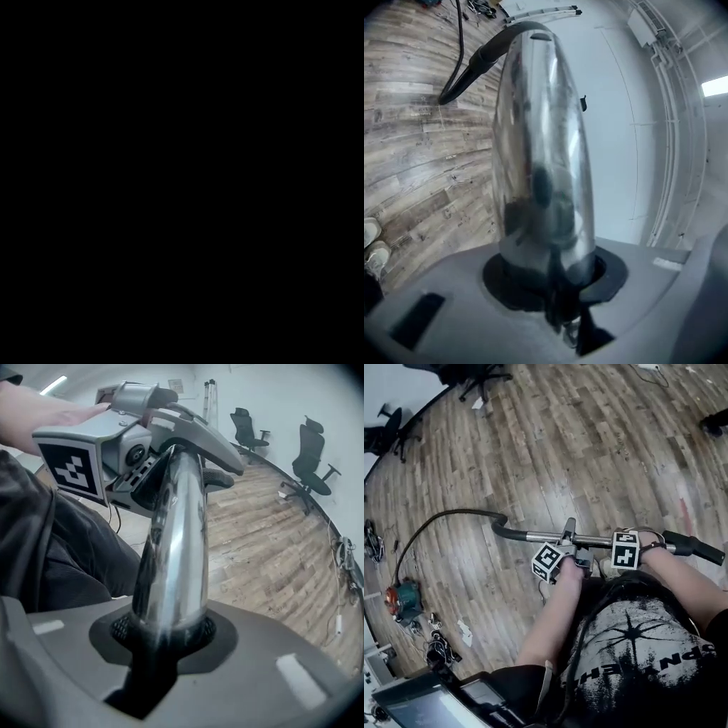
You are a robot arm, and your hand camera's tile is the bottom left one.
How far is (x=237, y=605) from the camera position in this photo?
2.349 ft

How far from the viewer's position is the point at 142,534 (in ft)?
3.384

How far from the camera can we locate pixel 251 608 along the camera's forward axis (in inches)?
27.35

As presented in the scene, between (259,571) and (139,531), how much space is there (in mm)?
1178

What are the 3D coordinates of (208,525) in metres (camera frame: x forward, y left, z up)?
(1.036, -0.261, 0.195)

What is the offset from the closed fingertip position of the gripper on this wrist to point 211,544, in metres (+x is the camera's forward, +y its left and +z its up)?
(0.843, -0.285, 0.064)

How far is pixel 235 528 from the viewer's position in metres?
1.010

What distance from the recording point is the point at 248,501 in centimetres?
116.8

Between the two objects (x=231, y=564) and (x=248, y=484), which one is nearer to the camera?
(x=231, y=564)

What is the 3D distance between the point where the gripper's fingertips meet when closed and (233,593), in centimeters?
82.8

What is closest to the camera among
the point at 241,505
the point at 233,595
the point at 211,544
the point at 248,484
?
the point at 233,595

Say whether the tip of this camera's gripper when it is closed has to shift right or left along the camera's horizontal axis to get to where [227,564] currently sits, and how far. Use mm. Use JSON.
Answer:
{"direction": "right", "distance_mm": 393}

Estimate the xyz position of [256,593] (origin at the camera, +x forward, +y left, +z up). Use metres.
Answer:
(0.740, -0.586, -0.370)

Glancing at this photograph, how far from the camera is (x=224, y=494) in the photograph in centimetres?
123.1

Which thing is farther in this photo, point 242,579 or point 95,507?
point 95,507

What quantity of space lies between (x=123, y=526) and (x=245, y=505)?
1429 mm

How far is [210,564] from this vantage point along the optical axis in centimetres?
86.5

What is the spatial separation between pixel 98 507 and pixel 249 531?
6.558ft

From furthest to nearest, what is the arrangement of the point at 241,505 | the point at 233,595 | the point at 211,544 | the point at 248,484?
the point at 248,484 → the point at 241,505 → the point at 211,544 → the point at 233,595

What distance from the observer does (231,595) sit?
75.1 cm

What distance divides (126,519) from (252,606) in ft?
4.892

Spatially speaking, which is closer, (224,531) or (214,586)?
(214,586)

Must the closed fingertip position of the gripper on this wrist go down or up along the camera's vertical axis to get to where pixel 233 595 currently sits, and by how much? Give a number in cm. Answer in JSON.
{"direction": "down", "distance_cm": 32.2}

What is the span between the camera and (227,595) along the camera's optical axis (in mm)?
750

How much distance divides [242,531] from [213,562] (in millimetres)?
440

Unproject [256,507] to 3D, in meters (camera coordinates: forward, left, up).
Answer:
(1.120, -0.878, 0.429)

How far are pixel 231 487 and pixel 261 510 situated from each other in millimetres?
482
